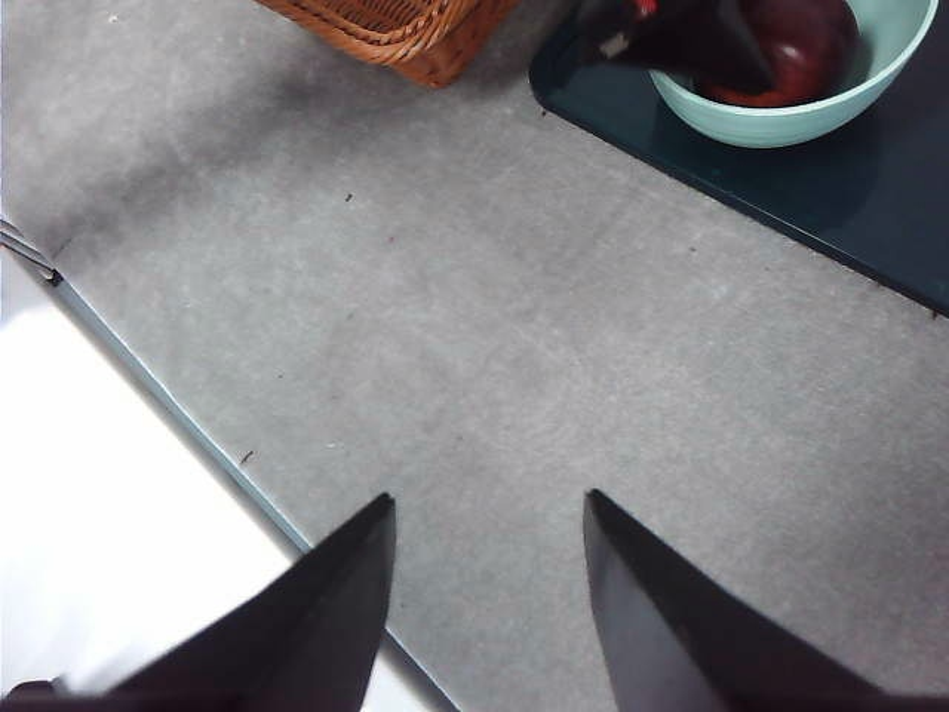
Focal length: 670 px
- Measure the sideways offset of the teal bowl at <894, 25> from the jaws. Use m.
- 0.174 metres right
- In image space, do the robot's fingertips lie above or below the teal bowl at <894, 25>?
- below
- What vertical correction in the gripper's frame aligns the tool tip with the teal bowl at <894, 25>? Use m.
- 0.100 metres up
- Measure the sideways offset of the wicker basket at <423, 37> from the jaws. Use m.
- 0.032 metres left
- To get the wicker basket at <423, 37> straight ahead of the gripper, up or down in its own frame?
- up
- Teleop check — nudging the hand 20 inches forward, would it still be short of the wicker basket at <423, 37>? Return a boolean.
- false
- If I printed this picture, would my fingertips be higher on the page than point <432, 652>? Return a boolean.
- true
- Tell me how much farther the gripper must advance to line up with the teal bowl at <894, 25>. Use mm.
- approx. 212 millimetres
